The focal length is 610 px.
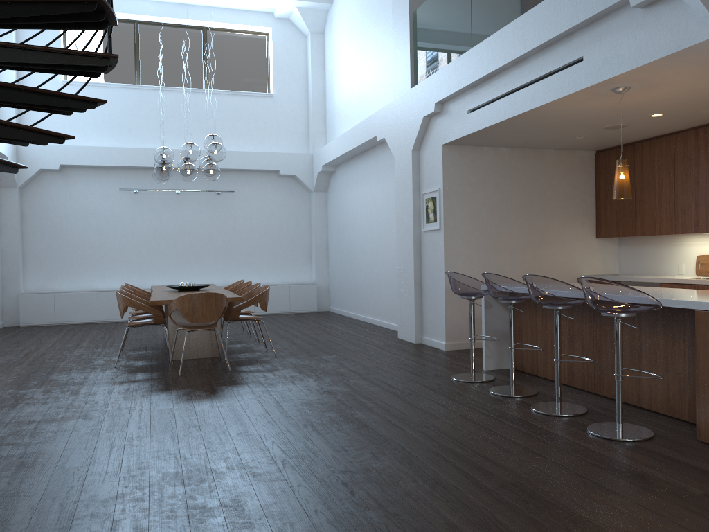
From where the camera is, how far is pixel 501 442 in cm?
381

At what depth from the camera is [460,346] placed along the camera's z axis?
7.54m

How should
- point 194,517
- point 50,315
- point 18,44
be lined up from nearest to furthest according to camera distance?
1. point 194,517
2. point 18,44
3. point 50,315

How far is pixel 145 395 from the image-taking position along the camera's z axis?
5.35 m

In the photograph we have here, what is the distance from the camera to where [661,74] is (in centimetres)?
464

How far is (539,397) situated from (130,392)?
353cm

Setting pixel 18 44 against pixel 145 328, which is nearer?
pixel 18 44

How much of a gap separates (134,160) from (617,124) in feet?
29.2

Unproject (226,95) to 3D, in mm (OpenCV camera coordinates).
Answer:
(-2662, -3523, 12725)

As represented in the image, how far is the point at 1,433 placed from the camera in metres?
4.23

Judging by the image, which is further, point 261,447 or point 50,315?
point 50,315

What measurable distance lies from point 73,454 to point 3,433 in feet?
2.87

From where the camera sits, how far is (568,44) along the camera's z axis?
5169 millimetres

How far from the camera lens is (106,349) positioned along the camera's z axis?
8.13 meters

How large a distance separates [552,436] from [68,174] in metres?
10.8

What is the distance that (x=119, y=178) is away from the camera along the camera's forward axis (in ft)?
39.7

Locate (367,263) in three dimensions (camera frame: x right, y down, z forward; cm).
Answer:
(22, -4, 1076)

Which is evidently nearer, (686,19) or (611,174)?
(686,19)

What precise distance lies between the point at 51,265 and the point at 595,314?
1028 centimetres

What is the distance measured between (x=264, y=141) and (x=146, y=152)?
2422mm

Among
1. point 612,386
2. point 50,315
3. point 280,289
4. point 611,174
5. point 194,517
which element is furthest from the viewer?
point 280,289

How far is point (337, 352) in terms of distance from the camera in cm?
752

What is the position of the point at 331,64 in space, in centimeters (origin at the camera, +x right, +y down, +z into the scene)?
(-46, -412, 1254)
